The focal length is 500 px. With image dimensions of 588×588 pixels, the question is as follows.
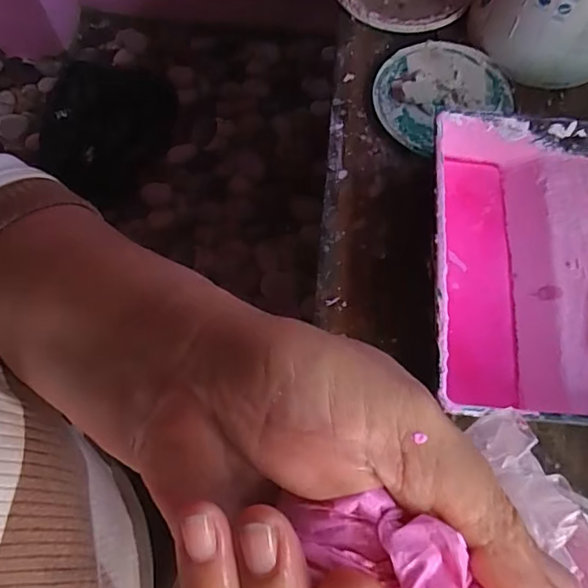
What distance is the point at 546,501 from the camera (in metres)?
0.14

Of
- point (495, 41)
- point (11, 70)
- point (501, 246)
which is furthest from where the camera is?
point (11, 70)

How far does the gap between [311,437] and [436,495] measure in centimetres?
3.3

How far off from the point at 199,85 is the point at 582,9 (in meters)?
1.01

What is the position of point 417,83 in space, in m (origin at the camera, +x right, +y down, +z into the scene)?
(0.133, -0.231, 0.539)

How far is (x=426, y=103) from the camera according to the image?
537 millimetres

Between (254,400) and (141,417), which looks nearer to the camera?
(254,400)

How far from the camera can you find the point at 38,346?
18.1 centimetres

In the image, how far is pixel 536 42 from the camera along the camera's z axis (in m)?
0.52

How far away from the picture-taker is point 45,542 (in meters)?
0.20

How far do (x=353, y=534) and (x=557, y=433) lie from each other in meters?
0.39

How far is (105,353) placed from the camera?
0.16 m

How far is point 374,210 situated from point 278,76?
1.07m

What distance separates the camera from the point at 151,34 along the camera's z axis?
1278mm

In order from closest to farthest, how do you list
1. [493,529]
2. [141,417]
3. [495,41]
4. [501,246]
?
[493,529] → [141,417] → [501,246] → [495,41]

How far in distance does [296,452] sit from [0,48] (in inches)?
58.69

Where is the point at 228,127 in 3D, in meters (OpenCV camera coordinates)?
(-0.172, -0.433, 1.259)

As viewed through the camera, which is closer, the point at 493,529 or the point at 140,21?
the point at 493,529

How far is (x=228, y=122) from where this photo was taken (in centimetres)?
126.1

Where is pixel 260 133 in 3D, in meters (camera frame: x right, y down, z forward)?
(-0.087, -0.407, 1.235)

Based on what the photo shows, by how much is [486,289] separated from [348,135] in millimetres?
216

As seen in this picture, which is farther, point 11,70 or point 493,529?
point 11,70

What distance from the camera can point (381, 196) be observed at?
509mm
